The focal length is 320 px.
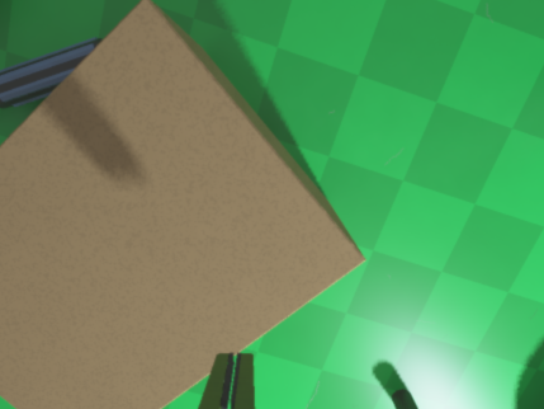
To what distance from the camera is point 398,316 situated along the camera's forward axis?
24.4 centimetres

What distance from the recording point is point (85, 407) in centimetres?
15.3

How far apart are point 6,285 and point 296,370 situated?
0.202m

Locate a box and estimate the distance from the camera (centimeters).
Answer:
[131, 238], 13.0 centimeters

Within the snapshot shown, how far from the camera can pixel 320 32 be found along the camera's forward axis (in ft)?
0.631

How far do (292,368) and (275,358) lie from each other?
0.052ft

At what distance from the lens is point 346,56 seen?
19.6 cm

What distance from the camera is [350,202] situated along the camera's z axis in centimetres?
22.1

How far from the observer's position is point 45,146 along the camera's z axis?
0.395ft

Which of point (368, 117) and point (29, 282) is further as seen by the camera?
point (368, 117)

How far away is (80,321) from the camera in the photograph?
0.461 feet

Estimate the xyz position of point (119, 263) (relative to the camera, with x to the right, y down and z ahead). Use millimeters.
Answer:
(-63, 24, 133)

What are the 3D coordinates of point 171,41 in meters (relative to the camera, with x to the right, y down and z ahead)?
(-0.035, -0.057, 0.110)

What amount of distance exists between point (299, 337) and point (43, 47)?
0.261m

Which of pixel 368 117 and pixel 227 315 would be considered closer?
pixel 227 315

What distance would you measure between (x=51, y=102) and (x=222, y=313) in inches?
4.13

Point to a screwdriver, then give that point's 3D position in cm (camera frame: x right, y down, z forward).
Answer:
[24, 80], at (-14.1, -7.1, 18.2)

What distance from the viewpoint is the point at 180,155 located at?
0.121 m
